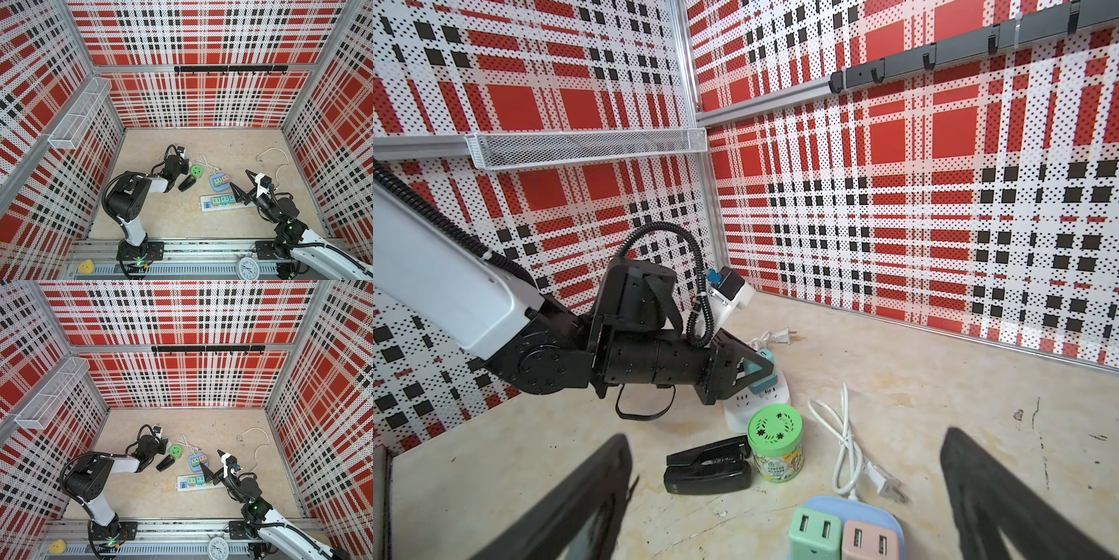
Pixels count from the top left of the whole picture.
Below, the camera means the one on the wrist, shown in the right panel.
- tool tip to the stapler seen at (711, 470): 0.32 meters
